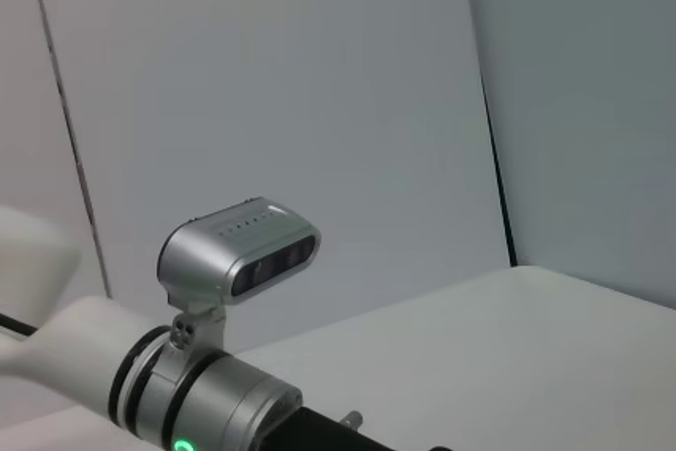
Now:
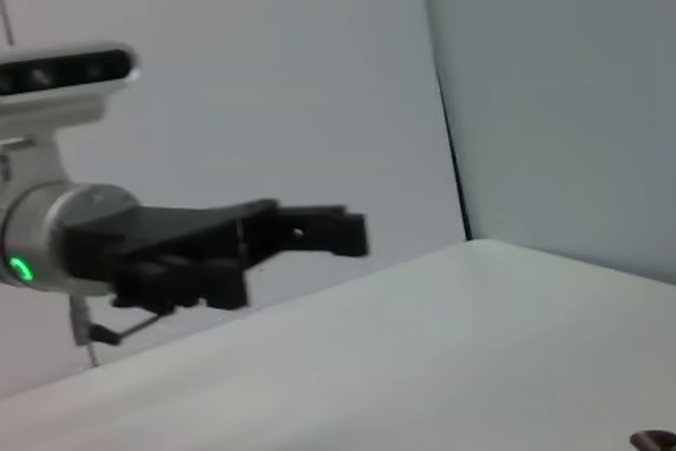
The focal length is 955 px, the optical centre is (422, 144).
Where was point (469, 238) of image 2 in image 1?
[514, 263]
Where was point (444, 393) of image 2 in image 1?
[479, 436]
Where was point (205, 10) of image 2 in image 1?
[247, 23]
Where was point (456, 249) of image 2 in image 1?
[501, 275]
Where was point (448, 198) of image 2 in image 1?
[492, 221]
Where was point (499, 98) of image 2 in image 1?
[547, 120]
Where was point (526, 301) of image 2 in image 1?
[569, 336]
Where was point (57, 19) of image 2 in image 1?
[97, 31]
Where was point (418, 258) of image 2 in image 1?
[459, 282]
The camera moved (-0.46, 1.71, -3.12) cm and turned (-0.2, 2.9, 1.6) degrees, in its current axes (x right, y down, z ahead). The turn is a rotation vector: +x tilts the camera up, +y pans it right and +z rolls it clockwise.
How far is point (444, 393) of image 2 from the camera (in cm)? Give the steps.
In image 1: (479, 436)
Lens distortion: small
Corrected for the turn = (479, 436) rotated by (0.2, -2.9, -1.6) degrees = (439, 431)
Shift in y = 431 − 393 = 38 px
Pixels from centre = 431 − 144 = 287 px
Depth = (focal length × move down − pixels from centre × move ahead) / shift = (955 × 1.71 − 287 × (-3.12)) / 38 = (1633.05 − (-895.44)) / 38 = 2528.49 / 38 = 66.5 cm
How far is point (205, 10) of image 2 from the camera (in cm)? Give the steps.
In image 1: (247, 23)
Lens distortion: small
Corrected for the turn = (247, 23) rotated by (0.2, -2.9, -1.6) degrees = (193, 24)
Shift in y = 24 − 10 = 14 px
Pixels from centre = 24 − 144 = -120 px
Depth = (focal length × move down − pixels from centre × move ahead) / shift = (955 × 1.71 − (-120) × (-3.12)) / 14 = (1633.05 − 374.4) / 14 = 1258.65 / 14 = 89.9 cm
